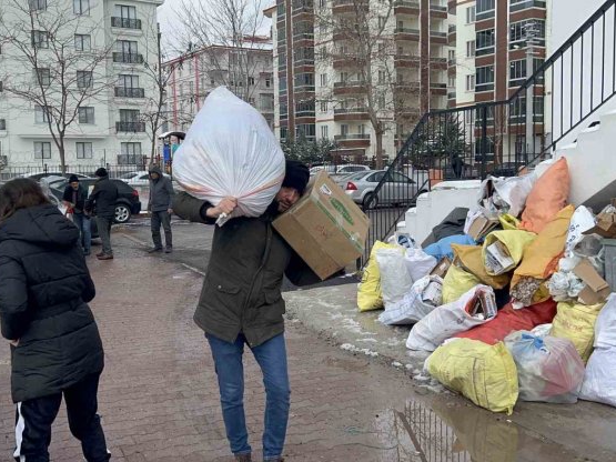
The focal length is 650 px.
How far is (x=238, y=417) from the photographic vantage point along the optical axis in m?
3.44

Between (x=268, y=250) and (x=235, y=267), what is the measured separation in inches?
7.6

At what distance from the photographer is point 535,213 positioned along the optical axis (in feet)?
20.0

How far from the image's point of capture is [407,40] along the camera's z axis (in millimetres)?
51815

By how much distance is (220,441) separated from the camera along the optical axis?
13.4 ft

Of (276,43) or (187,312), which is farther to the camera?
(276,43)

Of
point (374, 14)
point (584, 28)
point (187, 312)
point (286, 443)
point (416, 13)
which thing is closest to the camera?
point (286, 443)

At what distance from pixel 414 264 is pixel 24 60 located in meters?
34.2

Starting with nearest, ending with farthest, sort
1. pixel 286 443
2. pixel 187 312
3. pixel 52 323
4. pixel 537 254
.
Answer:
pixel 52 323 < pixel 286 443 < pixel 537 254 < pixel 187 312

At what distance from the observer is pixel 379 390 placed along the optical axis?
500cm

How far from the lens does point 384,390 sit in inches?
197

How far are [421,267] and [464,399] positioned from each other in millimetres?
2091

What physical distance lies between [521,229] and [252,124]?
11.8ft

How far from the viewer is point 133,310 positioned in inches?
316

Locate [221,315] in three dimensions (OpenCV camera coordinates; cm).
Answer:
(-45, 44, 335)

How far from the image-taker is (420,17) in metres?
52.8

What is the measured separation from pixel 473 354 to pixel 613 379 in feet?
2.98

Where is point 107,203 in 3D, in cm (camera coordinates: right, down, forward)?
(-379, -51, 1200)

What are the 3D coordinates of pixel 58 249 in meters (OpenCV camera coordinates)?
(-1.22, 0.09, 3.09)

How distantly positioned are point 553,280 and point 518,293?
12.9 inches

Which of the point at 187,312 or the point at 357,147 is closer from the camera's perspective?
the point at 187,312

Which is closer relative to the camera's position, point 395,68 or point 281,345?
point 281,345

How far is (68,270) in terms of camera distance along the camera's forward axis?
10.2ft
